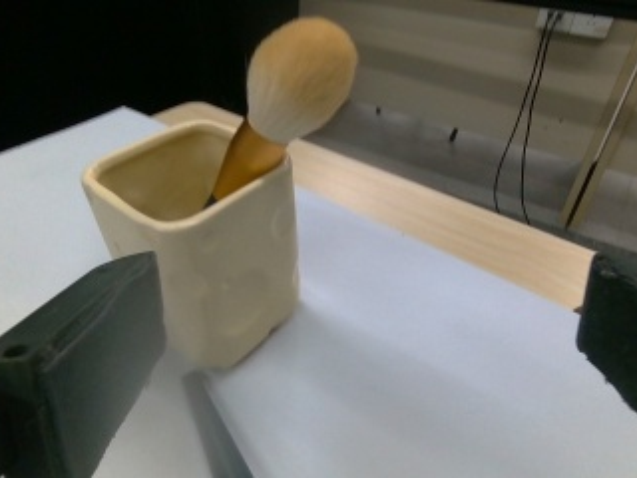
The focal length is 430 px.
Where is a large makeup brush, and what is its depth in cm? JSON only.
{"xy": [301, 70], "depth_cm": 16.9}
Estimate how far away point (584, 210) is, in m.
1.34
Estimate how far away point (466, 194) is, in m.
1.53
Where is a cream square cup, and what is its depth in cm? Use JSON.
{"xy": [225, 243], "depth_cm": 19.3}
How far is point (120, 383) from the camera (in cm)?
7.3
